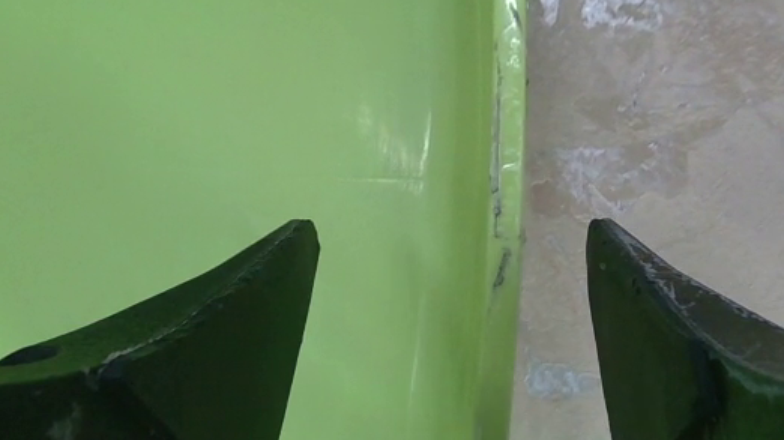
Operator: The green container seen at [141, 30] — left of the gripper or not?
Options: Yes | No
Robot: Yes
Operator: the depth at the green container seen at [141, 30]?
Options: 2.8 centimeters | 24.6 centimeters | 11.9 centimeters | 5.8 centimeters
Robot: 24.6 centimeters
